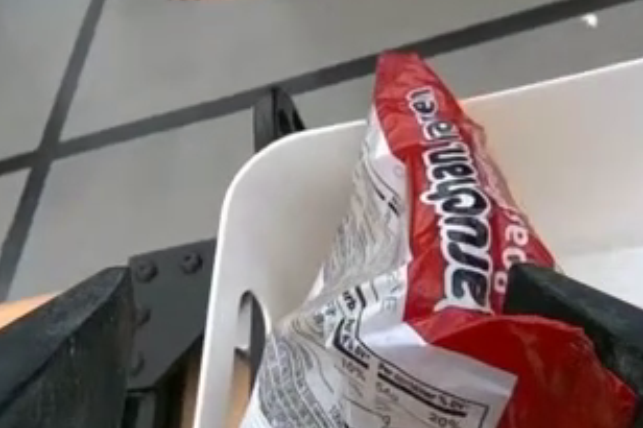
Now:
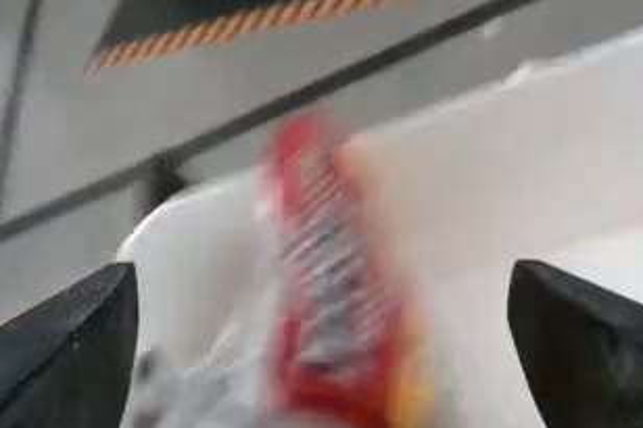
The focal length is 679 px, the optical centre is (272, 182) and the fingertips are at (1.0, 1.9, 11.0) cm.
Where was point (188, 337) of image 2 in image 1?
[282, 286]
